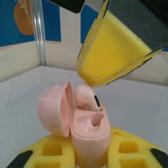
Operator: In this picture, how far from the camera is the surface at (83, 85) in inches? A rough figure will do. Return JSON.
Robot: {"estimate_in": 3}
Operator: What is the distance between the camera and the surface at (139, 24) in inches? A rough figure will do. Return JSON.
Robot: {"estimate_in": 3}
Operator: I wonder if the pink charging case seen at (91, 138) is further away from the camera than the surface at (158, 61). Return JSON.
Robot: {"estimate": false}
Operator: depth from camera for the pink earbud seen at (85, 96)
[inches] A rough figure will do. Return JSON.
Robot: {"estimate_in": 3}
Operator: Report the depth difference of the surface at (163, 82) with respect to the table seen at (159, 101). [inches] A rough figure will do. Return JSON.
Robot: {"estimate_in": 6}
